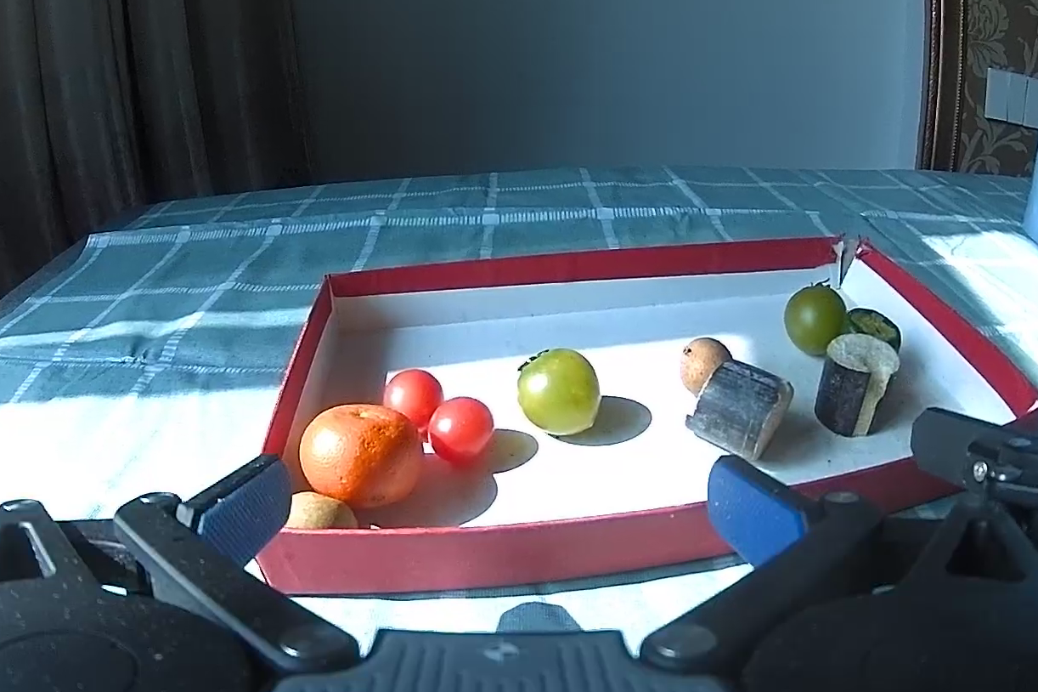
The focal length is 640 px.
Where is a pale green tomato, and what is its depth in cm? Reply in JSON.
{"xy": [558, 392], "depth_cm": 24.7}
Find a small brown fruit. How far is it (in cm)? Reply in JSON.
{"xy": [320, 513], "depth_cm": 19.0}
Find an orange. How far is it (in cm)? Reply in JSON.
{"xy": [361, 456], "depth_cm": 20.3}
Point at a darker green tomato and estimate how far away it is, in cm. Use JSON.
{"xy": [815, 317], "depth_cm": 28.8}
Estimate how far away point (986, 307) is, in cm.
33.0
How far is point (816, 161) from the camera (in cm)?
104.6
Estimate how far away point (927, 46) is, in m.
0.81
